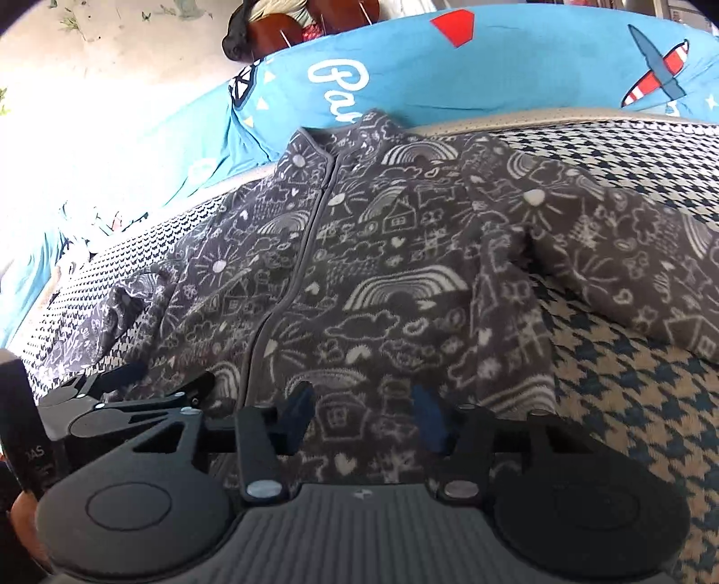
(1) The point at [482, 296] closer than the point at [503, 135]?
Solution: Yes.
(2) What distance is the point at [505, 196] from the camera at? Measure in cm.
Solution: 23.6
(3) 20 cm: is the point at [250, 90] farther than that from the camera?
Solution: Yes.
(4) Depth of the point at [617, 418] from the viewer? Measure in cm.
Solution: 12.5
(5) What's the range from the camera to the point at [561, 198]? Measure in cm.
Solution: 20.1
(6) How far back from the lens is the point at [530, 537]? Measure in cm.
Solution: 4.1
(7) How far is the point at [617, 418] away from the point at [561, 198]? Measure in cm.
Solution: 15.5
